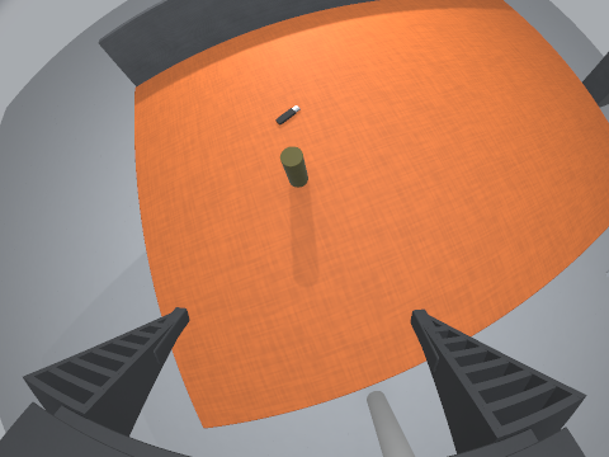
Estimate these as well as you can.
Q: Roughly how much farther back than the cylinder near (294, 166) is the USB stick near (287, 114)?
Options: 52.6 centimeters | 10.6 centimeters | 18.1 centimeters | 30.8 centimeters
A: 10.6 centimeters
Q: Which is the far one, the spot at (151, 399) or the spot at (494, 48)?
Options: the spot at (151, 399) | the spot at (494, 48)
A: the spot at (151, 399)
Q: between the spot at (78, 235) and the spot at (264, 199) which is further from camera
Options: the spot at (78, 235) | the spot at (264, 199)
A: the spot at (78, 235)
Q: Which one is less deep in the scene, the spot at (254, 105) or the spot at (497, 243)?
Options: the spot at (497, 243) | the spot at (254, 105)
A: the spot at (497, 243)
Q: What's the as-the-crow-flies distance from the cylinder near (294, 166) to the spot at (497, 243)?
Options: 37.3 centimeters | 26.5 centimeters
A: 37.3 centimeters
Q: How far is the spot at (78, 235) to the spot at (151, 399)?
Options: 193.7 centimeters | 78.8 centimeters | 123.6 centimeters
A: 123.6 centimeters
